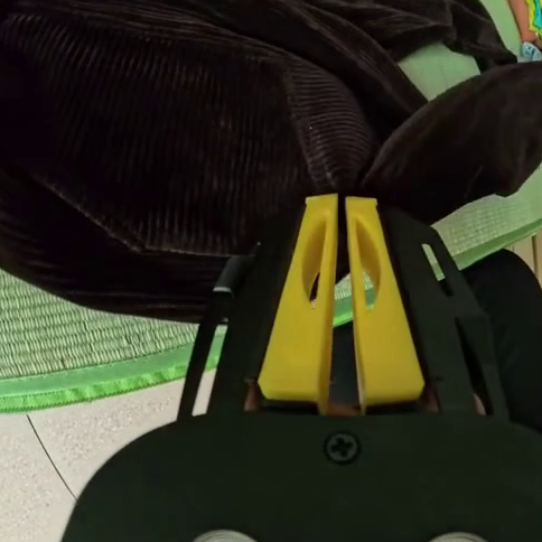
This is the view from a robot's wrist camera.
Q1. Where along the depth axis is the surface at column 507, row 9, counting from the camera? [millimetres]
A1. 599 millimetres or so.

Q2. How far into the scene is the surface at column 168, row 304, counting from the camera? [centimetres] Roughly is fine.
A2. I'd say 25 centimetres.

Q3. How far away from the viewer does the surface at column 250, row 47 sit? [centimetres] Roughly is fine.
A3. About 25 centimetres.

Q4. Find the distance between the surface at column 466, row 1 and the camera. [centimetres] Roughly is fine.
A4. Roughly 39 centimetres from the viewpoint.

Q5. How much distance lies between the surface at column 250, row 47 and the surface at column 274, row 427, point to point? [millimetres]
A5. Best guess: 307 millimetres.

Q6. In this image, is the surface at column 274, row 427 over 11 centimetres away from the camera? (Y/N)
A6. N

